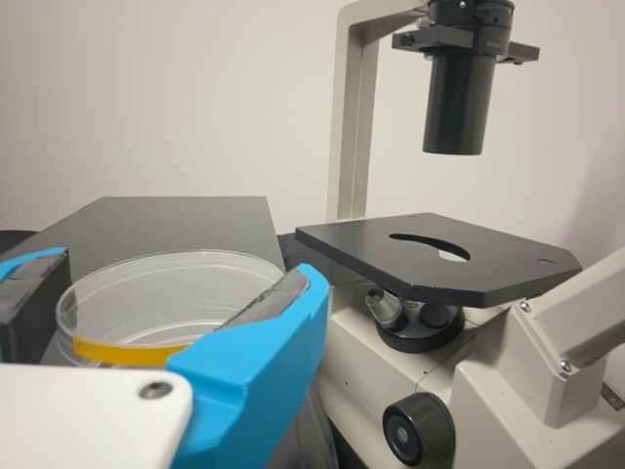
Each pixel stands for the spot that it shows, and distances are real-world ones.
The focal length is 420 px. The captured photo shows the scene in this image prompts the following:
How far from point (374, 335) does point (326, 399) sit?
0.095 m

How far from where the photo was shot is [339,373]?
415mm

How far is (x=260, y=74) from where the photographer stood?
2.932 ft

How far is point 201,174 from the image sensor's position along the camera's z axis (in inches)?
37.82

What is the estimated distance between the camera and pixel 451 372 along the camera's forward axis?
32.3 centimetres

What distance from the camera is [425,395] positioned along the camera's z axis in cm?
30.9

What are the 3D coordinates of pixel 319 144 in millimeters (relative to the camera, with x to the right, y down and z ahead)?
(14, -195, 925)

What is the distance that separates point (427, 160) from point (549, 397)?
1.693 feet

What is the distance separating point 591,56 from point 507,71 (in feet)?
0.341

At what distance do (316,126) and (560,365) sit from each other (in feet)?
2.421

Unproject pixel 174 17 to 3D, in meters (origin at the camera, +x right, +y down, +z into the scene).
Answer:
(-0.282, -0.440, 0.873)

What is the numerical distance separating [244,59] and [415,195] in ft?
1.498

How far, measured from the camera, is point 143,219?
1.697ft

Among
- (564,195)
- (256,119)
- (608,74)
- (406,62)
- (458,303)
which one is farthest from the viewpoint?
(256,119)

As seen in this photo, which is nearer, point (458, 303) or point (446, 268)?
point (458, 303)

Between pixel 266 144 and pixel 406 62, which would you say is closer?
pixel 406 62

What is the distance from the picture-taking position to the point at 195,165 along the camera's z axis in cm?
95.6

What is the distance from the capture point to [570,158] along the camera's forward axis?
1.662 ft

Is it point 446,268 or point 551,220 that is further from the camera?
point 551,220

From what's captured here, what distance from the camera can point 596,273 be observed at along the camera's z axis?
24.4 centimetres

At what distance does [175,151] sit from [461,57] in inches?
30.10

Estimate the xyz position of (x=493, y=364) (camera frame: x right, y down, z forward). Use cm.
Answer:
(12.3, 9.0, 29.3)

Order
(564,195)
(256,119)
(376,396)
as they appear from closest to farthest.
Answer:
1. (376,396)
2. (564,195)
3. (256,119)
